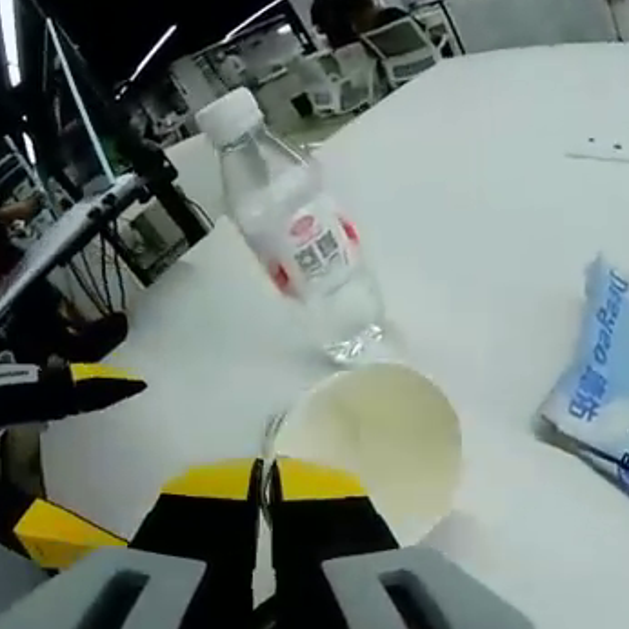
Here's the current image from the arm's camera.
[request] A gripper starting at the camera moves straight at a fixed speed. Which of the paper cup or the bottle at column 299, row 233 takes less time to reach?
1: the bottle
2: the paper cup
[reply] 2
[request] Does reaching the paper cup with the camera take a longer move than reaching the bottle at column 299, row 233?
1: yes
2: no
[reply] 2
